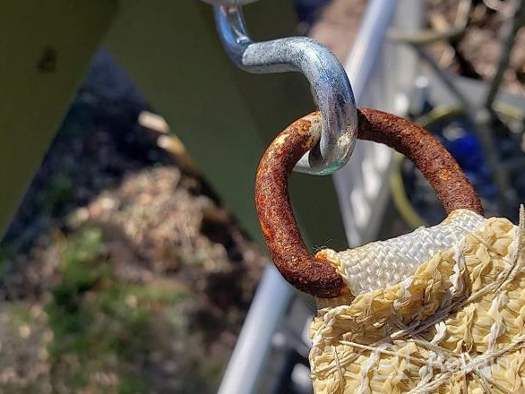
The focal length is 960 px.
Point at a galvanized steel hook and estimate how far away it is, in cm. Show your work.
Position in the image: (318, 79)
Endpoints: (230, 5), (352, 149)
Size in the image = √((352 - 230)² + (149 - 5)²) = 189 px
Real size ≈ 3.5 cm
Depth = focal length × real size / size in the image = 960 × 3.5 / 189 = 17.8 cm
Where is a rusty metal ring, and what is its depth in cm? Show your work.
Position in the image: (302, 142)
Endpoints: (262, 228), (440, 144)
Size in the image = √((440 - 262)² + (228 - 144)²) = 197 px
Real size ≈ 3.6 cm
Depth = focal length × real size / size in the image = 960 × 3.6 / 197 = 17.5 cm
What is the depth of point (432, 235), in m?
0.18
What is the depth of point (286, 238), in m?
0.17
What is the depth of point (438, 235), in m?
0.18
